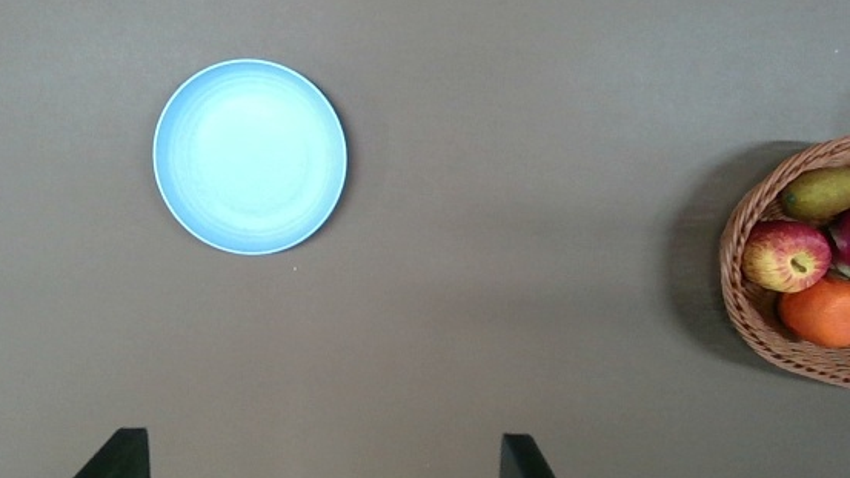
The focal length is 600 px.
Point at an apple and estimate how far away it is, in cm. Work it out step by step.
Pixel: (784, 257)
Endpoints: (786, 220), (786, 292)
Apparent span = 292 - 220 = 72 px
Actual span ~ 7.1 cm
Distance = focal length * actual span / apparent span = 600 * 7.1 / 72 = 59.2 cm
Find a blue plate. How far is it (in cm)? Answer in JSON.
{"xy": [249, 159], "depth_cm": 63.0}
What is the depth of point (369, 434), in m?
0.69
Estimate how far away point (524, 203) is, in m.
0.64
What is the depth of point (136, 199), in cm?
64.3
